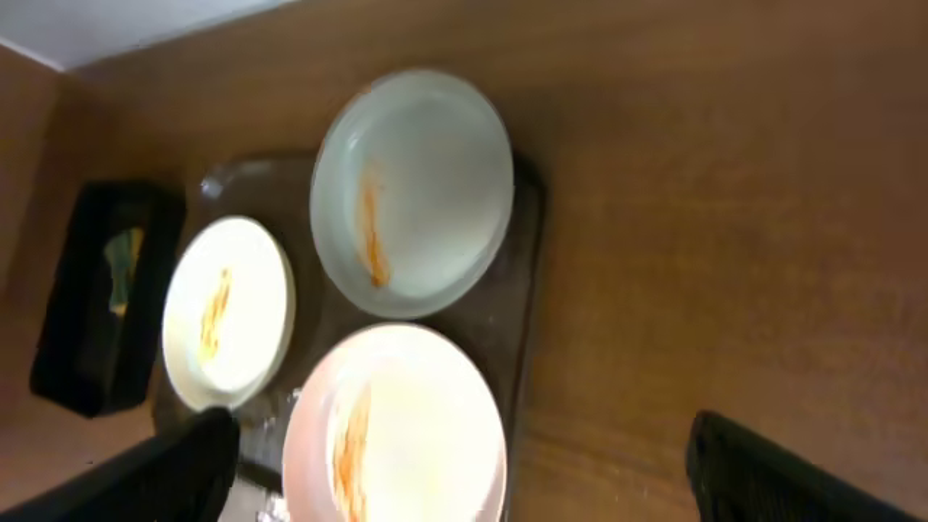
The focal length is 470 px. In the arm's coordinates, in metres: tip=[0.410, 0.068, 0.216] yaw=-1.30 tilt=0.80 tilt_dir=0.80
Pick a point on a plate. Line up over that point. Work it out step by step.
Plate: pixel (408, 392)
Where the gripper would land: (630, 395)
Gap right in the image ≈ -0.160 m
Gap up in the image ≈ 0.000 m
Image right, in the arm's axes = (cos(yaw), sin(yaw)) = (cos(-1.30), sin(-1.30)) = (0.267, -0.964)
Image up, in the arm's axes = (-sin(yaw), cos(yaw)) = (0.964, 0.267)
Move = gap right × image right + gap up × image up = -0.160 × (0.267, -0.964) + 0.000 × (0.964, 0.267) = (-0.043, 0.154) m
New position = tip + move = (0.410, 0.068) + (-0.043, 0.154) = (0.367, 0.222) m
Length of the move = √((-0.043)² + 0.154²) = 0.160 m
Lined up before the move (within 0.02 m)? 0.160 ≥ 0.02, so no
